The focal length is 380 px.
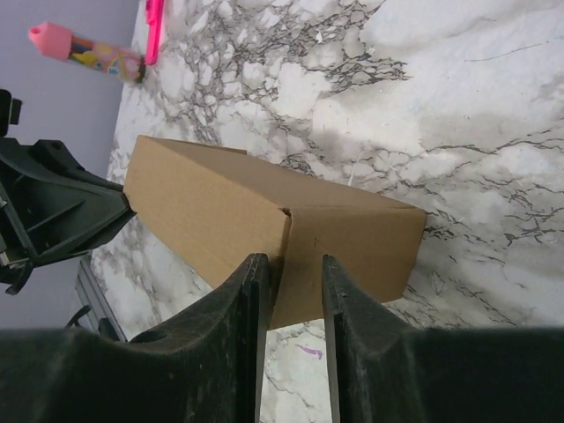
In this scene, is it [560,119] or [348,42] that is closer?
[560,119]

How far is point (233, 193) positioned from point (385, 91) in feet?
0.393

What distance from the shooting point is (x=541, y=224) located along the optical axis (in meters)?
0.155

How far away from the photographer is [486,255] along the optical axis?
172 mm

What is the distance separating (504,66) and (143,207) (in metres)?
0.223

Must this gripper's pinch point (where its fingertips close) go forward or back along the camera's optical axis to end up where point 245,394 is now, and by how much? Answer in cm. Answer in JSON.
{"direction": "back", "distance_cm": 5.7}

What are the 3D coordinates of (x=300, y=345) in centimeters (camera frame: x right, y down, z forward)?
(1.4, 9.3, 26.5)

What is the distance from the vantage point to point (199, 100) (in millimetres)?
418

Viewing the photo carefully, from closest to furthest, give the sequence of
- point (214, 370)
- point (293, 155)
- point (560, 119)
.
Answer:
point (214, 370), point (560, 119), point (293, 155)

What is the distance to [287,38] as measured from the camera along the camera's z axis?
30.6cm

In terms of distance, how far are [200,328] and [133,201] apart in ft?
0.700

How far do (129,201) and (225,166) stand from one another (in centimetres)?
10.0

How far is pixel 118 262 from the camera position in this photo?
1.909 ft

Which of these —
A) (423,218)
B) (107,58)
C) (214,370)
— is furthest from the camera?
(107,58)

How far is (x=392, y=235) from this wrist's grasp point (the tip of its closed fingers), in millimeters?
58

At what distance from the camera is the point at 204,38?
1.388 ft

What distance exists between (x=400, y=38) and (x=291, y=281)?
163mm

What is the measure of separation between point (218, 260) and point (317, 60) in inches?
6.84

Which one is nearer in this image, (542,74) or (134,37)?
(542,74)

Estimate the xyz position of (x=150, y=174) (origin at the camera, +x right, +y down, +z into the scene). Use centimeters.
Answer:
(-8.3, -2.4, 24.9)

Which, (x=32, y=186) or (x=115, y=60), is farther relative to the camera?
(x=115, y=60)

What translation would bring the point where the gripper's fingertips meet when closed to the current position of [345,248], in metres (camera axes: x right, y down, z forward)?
(0.022, -0.004, 0.013)

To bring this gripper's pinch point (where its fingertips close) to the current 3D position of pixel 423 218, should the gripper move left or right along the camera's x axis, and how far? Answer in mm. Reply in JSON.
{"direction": "right", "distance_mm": 68}

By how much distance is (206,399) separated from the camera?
6.1 centimetres

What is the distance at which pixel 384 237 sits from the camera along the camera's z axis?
17.7cm

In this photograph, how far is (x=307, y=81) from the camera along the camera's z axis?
0.926 feet

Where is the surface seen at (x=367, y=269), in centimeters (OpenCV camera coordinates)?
(4.0, 2.7, 17.6)
